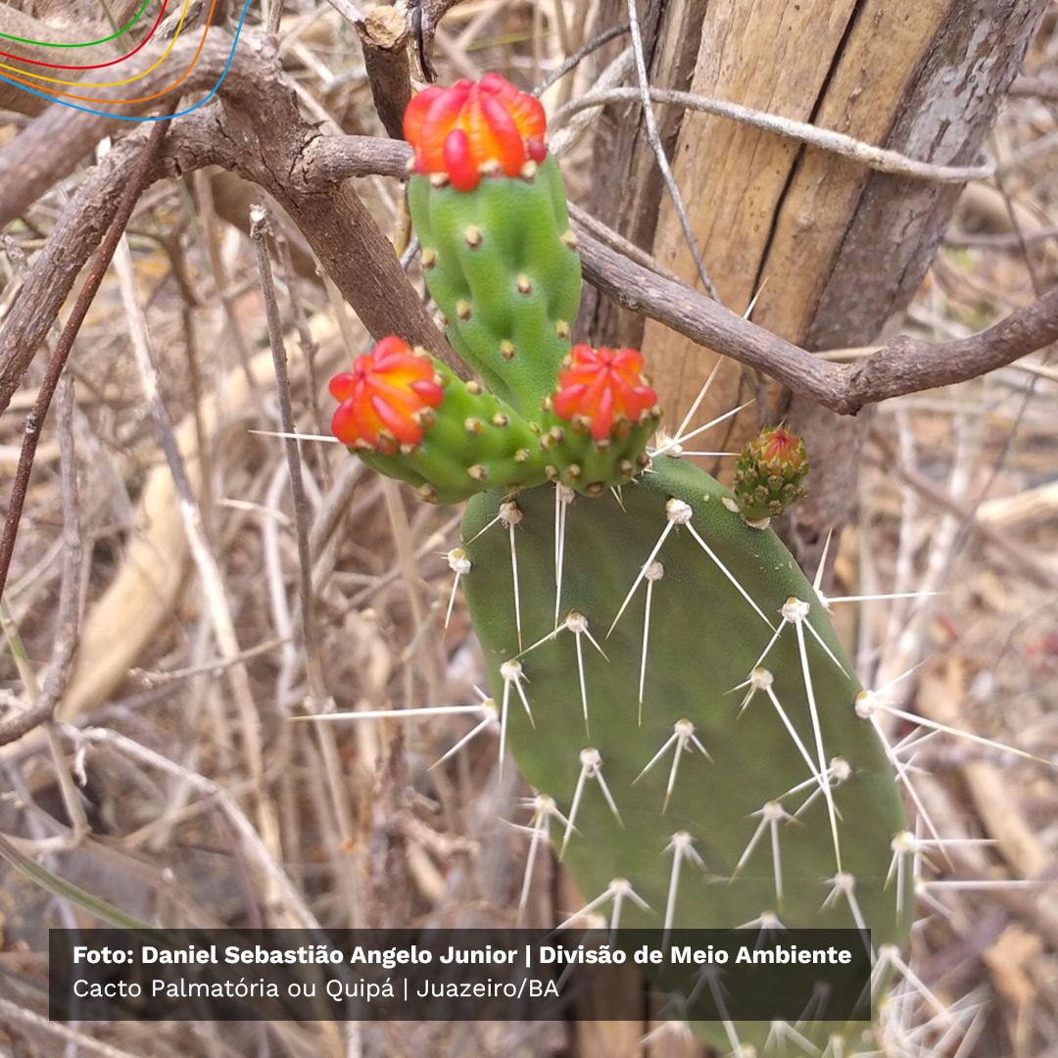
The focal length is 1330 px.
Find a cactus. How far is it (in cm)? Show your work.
Pixel: (629, 579)
Endpoints: (407, 120), (850, 1053)
Span in pixels = √((850 - 407)² + (1053 - 120)²) = 1033 px
Actual span ≈ 14.5 cm
Distance from the camera = focal length × actual span / span in pixels = 1330 × 14.5 / 1033 = 18.7 cm
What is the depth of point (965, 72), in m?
0.183
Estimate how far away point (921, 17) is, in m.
0.178
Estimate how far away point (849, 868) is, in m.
0.218
